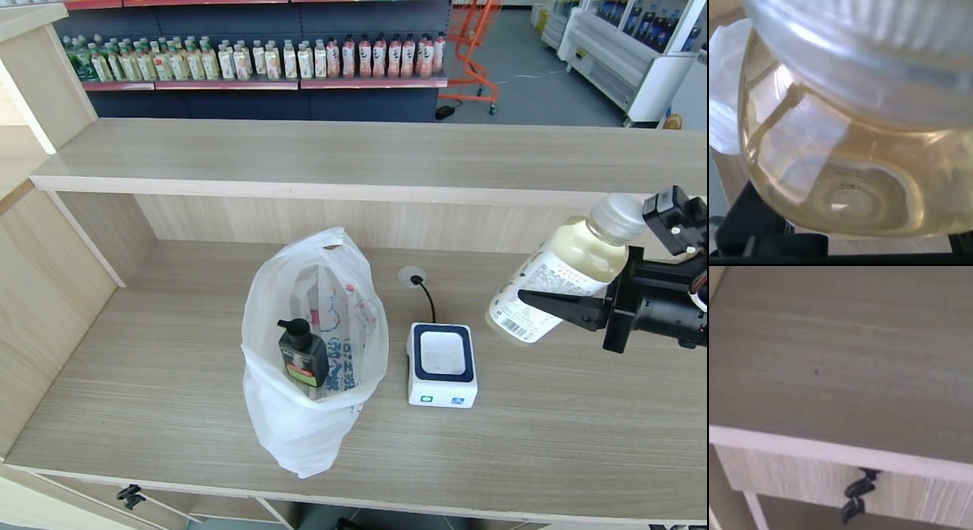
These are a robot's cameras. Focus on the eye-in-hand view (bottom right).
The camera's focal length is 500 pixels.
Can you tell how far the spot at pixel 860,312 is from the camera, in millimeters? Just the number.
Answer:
456
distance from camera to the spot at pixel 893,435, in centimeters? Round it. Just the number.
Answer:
38
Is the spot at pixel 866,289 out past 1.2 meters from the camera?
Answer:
No
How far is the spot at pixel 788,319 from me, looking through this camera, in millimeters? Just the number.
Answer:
452
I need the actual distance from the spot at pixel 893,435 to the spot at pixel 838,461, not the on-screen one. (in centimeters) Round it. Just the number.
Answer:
5
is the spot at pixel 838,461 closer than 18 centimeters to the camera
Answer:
No
